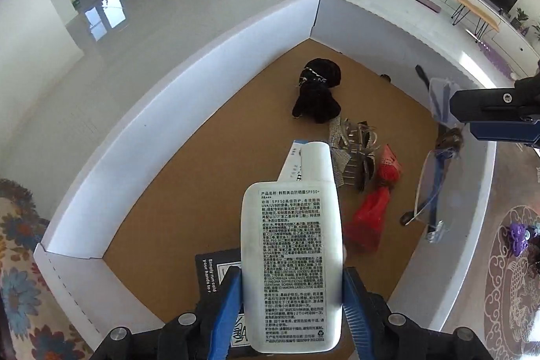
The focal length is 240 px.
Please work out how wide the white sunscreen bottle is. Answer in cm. Approximately 4.8 cm.
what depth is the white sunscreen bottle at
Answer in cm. That's 11.4 cm.
